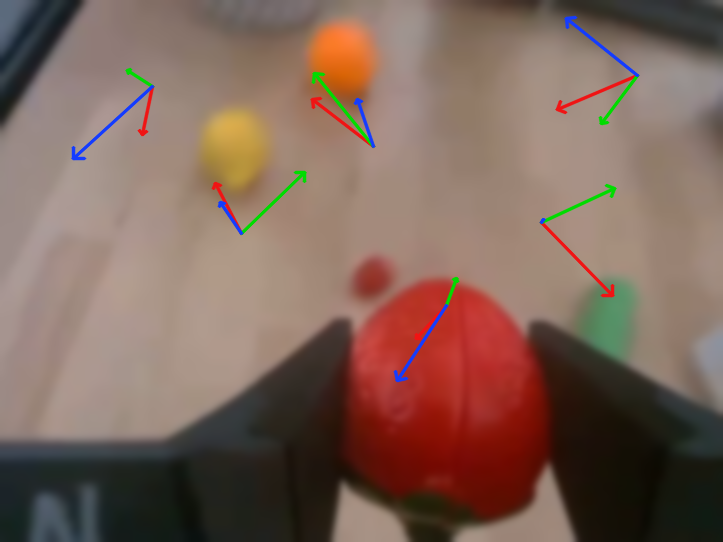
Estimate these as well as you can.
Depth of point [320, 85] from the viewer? 39.1 cm.
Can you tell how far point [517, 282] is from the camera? 34.3 cm.
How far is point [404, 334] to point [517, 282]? 27.4 cm.
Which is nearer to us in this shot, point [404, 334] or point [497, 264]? Point [404, 334].
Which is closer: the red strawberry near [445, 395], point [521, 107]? The red strawberry near [445, 395].
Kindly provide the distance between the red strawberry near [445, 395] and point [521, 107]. 40.9 cm.
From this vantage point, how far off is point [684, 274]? 36.9 cm.
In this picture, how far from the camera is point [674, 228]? 39.1 cm.
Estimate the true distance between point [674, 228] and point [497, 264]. 17.3 cm.
